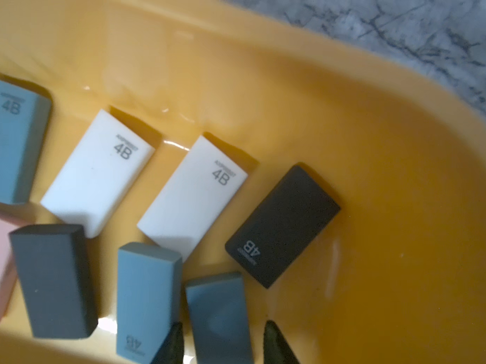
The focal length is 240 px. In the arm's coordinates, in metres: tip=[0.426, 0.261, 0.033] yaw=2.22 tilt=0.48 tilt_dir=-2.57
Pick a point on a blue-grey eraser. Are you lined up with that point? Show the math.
Blue-grey eraser: at (221, 326)
Where the gripper would land: (226, 335)
Offset right in the picture ≈ -0.002 m
Offset up in the picture ≈ 0.004 m
Picture right, in the arm's axes = (cos(yaw), sin(yaw)) = (cos(2.22), sin(2.22)) = (-0.605, 0.797)
Picture up, in the arm's axes = (-sin(yaw), cos(yaw)) = (-0.797, -0.605)
Move = offset right * picture right + offset up * picture up = -0.002 * (-0.605, 0.797) + 0.004 * (-0.797, -0.605) = (-0.002, -0.004) m
Goal = tip + move = (0.426, 0.261) + (-0.002, -0.004) = (0.424, 0.257) m
Length of the move = sqrt((-0.002)^2 + (-0.004)^2) = 0.004 m
Lined up (within 0.02 m)? 0.004 < 0.02, so yes
